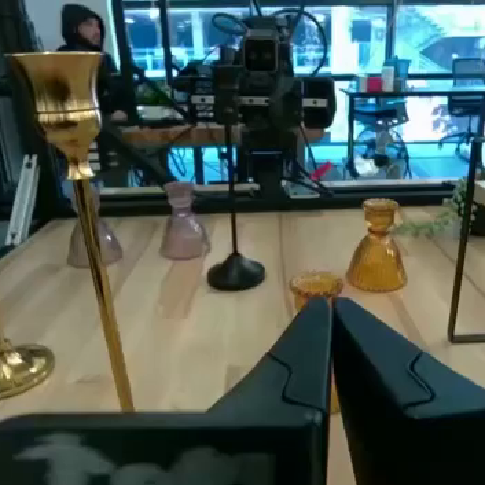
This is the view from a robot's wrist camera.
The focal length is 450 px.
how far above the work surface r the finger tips Roughly 17.8cm
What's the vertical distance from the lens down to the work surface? Roughly 23.7cm
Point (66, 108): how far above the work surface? Roughly 22.3cm
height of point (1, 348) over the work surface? Roughly 2.6cm
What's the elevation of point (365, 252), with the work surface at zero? Roughly 3.4cm
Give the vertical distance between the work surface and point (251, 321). Roughly 0.0cm
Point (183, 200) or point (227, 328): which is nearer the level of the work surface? Point (227, 328)
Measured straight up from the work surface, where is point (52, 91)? Roughly 22.8cm
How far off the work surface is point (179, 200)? Roughly 7.0cm
